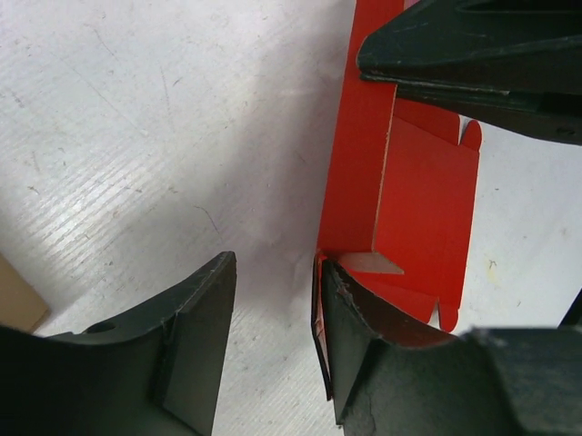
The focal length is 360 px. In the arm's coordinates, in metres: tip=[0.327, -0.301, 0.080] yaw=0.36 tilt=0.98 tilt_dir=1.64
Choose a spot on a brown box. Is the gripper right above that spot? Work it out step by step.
Brown box: pixel (23, 308)
Going straight down, the gripper lands at: (238, 255)
Error right in the image ≈ -0.102 m
Error up in the image ≈ -0.023 m
Image right, in the arm's axes = (cos(yaw), sin(yaw)) = (cos(0.36), sin(0.36)) = (0.936, 0.352)
Image up, in the arm's axes = (-sin(yaw), cos(yaw)) = (-0.352, 0.936)
Move = error right × image right + error up × image up = -0.102 × (0.936, 0.352) + (-0.023) × (-0.352, 0.936) = (-0.087, -0.057) m
Goal = tip + move = (0.327, -0.301) + (-0.087, -0.057) = (0.240, -0.358) m
Length of the move = √((-0.087)² + (-0.057)²) = 0.104 m
Lined up (within 0.02 m)? 0.104 ≥ 0.02, so no
